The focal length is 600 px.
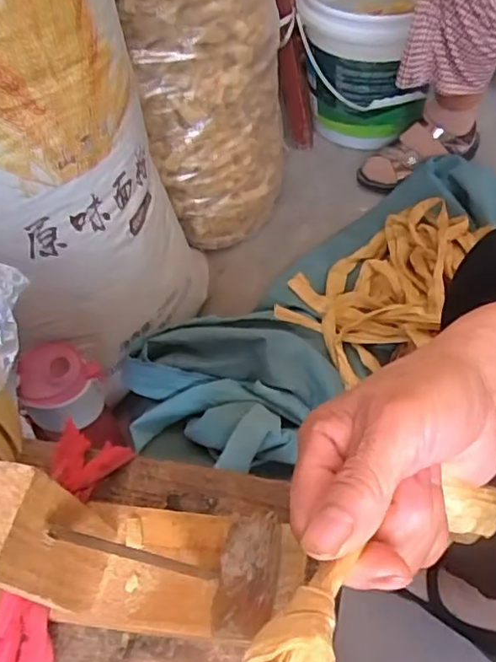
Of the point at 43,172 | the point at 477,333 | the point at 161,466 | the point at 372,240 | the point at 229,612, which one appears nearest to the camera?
the point at 477,333

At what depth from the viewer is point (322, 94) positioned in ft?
3.460

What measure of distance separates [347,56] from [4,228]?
658 millimetres

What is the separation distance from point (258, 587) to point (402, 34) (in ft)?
2.895

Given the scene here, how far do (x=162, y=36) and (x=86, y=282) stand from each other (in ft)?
1.055

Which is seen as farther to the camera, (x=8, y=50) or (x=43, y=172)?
(x=43, y=172)

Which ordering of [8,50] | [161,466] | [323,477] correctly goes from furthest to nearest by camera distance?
[8,50]
[161,466]
[323,477]

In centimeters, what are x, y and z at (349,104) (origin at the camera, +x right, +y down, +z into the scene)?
(17.9, -39.8, 101.7)

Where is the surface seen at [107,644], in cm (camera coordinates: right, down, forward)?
(-7.2, 16.3, 33.2)

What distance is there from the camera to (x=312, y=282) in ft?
2.897

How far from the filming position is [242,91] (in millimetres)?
806

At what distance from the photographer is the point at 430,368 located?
240mm

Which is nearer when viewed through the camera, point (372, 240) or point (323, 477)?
point (323, 477)

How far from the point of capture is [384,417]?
22.2 cm

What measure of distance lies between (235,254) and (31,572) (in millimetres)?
764

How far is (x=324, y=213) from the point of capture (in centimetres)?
102.1

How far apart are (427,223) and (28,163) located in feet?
1.964

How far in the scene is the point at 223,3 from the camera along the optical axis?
28.62 inches

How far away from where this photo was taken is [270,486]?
0.372m

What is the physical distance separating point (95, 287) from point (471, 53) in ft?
1.926

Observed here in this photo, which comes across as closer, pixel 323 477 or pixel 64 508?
pixel 323 477

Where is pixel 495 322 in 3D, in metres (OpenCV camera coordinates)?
(0.115, -0.004, 0.266)

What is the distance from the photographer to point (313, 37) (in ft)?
3.208
